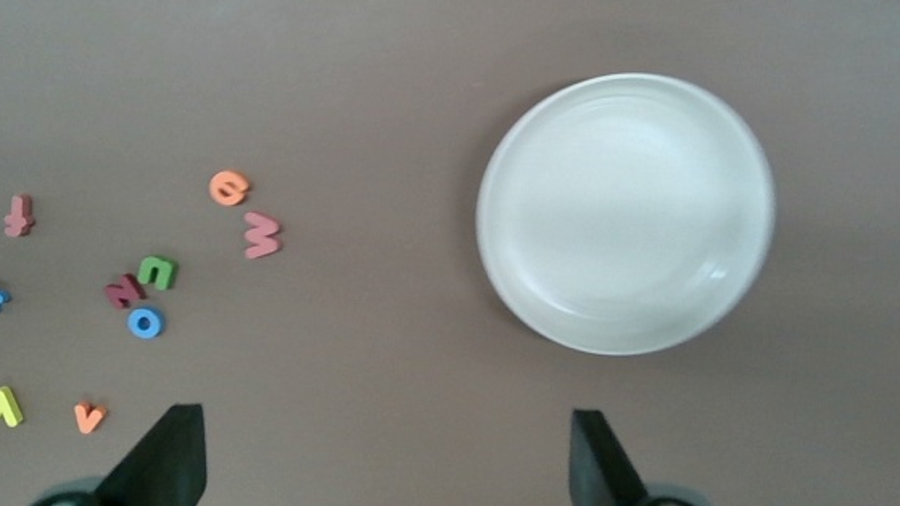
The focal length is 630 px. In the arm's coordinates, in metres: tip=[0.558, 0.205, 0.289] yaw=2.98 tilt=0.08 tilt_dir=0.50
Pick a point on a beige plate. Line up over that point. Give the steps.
Beige plate: pixel (625, 213)
Where the gripper would land: (442, 208)
Gap right in the image ≈ 0.132 m
Gap up in the image ≈ -0.003 m
Image right, in the arm's axes = (cos(yaw), sin(yaw)) = (cos(2.98), sin(2.98)) = (-0.987, 0.161)
Image up, in the arm's axes = (-sin(yaw), cos(yaw)) = (-0.161, -0.987)
Move = gap right × image right + gap up × image up = 0.132 × (-0.987, 0.161) + (-0.003) × (-0.161, -0.987) = (-0.130, 0.024) m
Target = tip + move = (0.558, 0.205) + (-0.130, 0.024) = (0.428, 0.229) m
Distance to move = √((-0.130)² + 0.024²) = 0.132 m
Lined up to begin with (within 0.02 m)? 0.132 ≥ 0.02, so no
